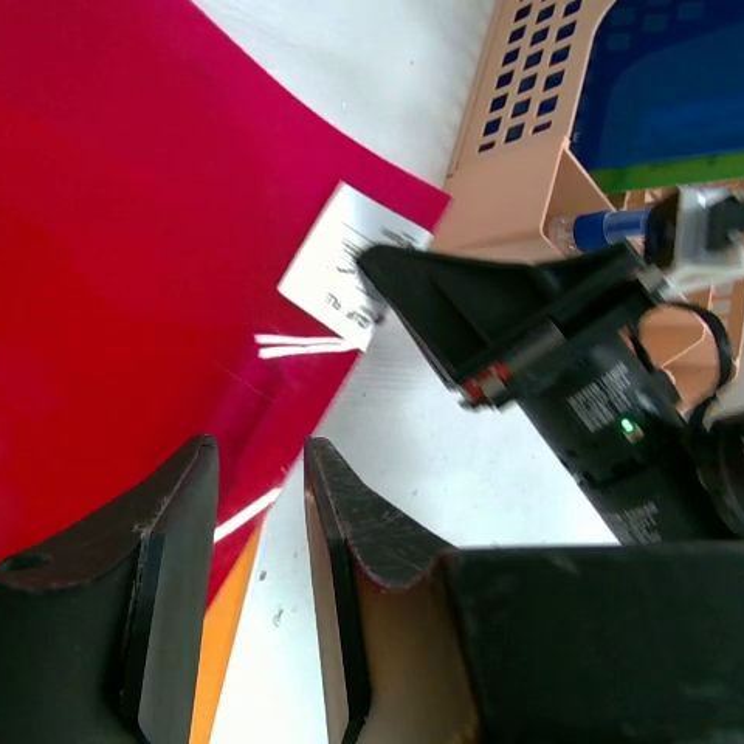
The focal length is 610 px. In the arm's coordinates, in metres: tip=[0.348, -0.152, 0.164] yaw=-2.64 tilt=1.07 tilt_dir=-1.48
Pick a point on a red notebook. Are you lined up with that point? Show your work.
Red notebook: at (53, 202)
Spot straight below the gripper: (77, 431)
Offset right in the picture ~ -0.014 m
Offset up in the picture ~ 0.098 m
Picture right, in the arm's axes = (cos(yaw), sin(yaw)) = (cos(-2.64), sin(-2.64)) = (-0.877, -0.481)
Picture up, in the arm's axes = (-sin(yaw), cos(yaw)) = (0.481, -0.877)
Move = offset right * picture right + offset up * picture up = -0.014 * (-0.877, -0.481) + 0.098 * (0.481, -0.877) = (0.059, -0.079) m
Goal = tip + move = (0.348, -0.152) + (0.059, -0.079) = (0.407, -0.231) m
Distance to move = sqrt(0.059**2 + (-0.079)**2) = 0.099 m
Lined up (within 0.02 m)? 0.099 >= 0.02, so no
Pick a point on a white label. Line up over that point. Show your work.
White label: at (326, 285)
Spot straight below the gripper: (77, 431)
Offset right in the picture ~ 0.113 m
Offset up in the picture ~ 0.071 m
Picture right, in the arm's axes = (cos(yaw), sin(yaw)) = (cos(-2.64), sin(-2.64)) = (-0.877, -0.481)
Picture up, in the arm's axes = (-sin(yaw), cos(yaw)) = (0.481, -0.877)
Move = offset right * picture right + offset up * picture up = 0.113 * (-0.877, -0.481) + 0.071 * (0.481, -0.877) = (-0.065, -0.117) m
Goal = tip + move = (0.348, -0.152) + (-0.065, -0.117) = (0.283, -0.269) m
Distance to move = sqrt((-0.065)**2 + (-0.117)**2) = 0.134 m
Lined up before moving (within 0.02 m)? 0.134 >= 0.02, so no
